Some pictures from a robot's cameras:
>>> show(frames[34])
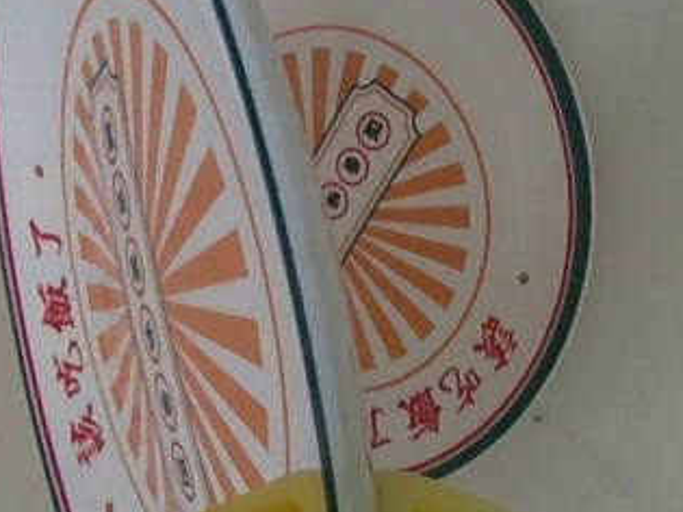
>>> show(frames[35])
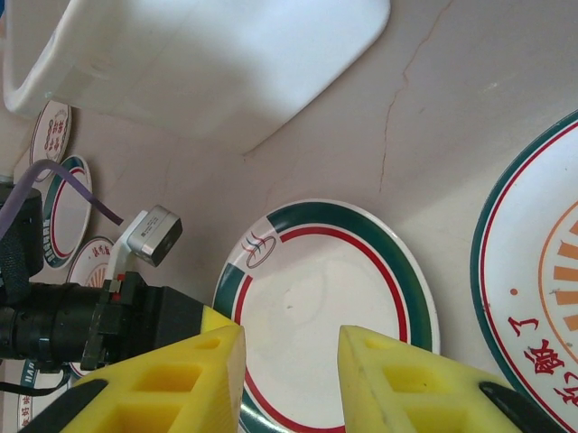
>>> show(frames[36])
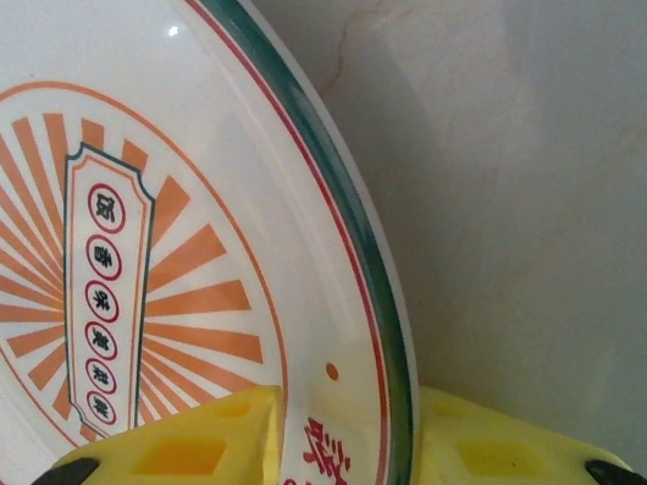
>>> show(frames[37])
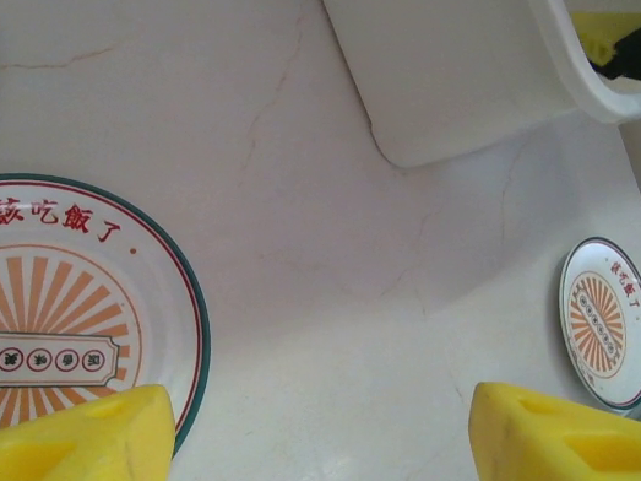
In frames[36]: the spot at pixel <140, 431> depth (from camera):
2.8 inches.
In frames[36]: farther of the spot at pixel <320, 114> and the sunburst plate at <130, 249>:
The sunburst plate at <130, 249>.
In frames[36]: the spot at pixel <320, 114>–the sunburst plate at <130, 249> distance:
2.3 inches.
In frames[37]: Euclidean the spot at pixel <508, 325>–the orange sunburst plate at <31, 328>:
15.0 inches.
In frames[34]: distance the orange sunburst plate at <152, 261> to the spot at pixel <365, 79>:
4.4 inches.
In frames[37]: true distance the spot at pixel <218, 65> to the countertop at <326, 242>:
5.8 inches.
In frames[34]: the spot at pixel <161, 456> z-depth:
6.7 inches.
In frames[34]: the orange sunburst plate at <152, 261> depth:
6.1 inches.
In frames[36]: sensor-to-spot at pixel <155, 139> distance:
3.6 inches.
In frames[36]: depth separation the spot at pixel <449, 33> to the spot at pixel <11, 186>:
2.1 inches.
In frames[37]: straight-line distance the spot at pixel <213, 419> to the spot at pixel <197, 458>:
0.9 inches.
